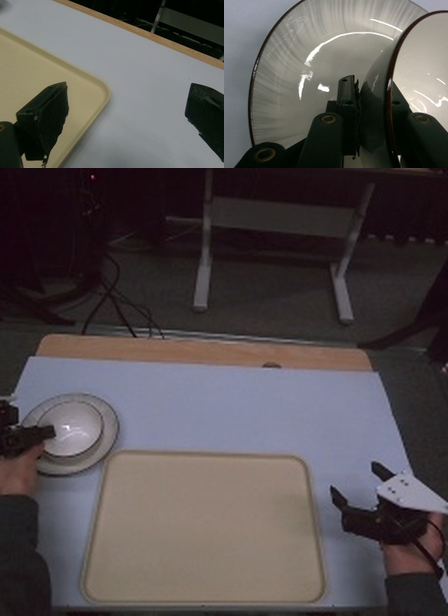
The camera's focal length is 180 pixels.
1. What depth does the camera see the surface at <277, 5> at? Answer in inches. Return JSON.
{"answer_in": 5.7}
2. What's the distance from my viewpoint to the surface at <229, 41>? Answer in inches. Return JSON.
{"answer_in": 4.9}
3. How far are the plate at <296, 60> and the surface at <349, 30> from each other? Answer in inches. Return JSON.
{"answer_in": 2.1}
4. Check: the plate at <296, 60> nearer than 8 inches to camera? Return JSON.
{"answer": true}
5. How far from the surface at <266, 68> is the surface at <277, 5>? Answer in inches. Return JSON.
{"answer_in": 2.8}
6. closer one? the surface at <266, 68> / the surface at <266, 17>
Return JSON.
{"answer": "surface at <266, 68>"}
